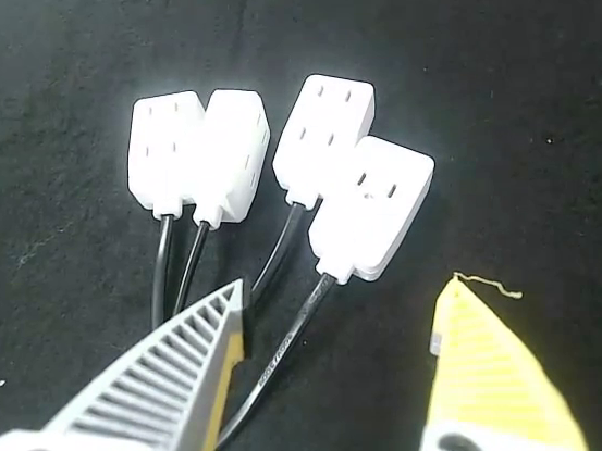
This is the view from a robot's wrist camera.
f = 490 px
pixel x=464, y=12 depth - 24.4 centimetres.
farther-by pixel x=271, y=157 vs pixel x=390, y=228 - 4.2 centimetres.
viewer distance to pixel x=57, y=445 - 7.2 centimetres.
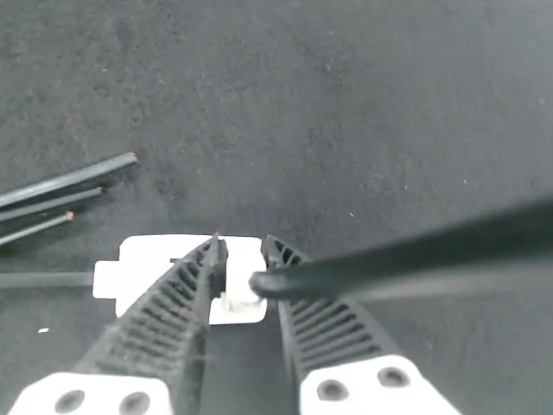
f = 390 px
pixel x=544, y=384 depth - 19.5 centimetres.
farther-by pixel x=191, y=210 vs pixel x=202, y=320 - 5.1 centimetres.
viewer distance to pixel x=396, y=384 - 7.7 centimetres.
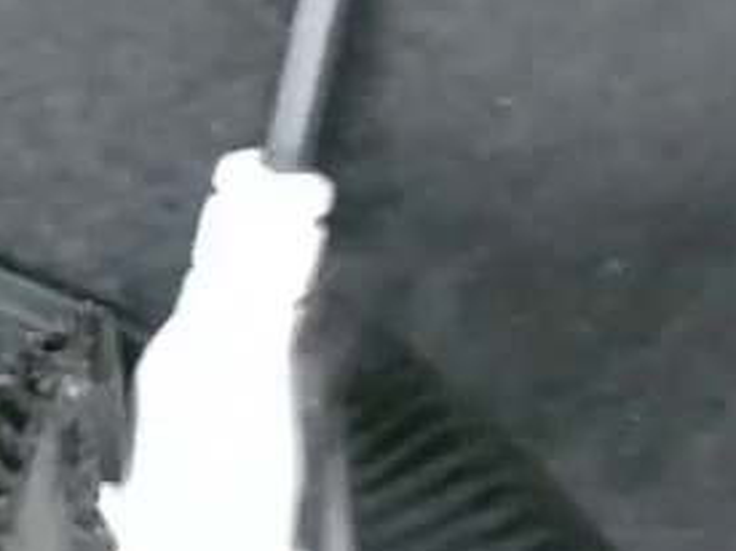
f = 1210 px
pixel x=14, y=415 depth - 10.8 centimetres.
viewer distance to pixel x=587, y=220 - 11.1 centimetres.
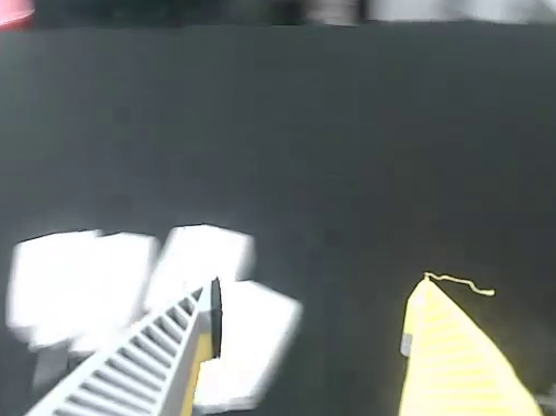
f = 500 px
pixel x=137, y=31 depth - 42.1 centimetres.
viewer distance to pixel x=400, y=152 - 32.8 centimetres.
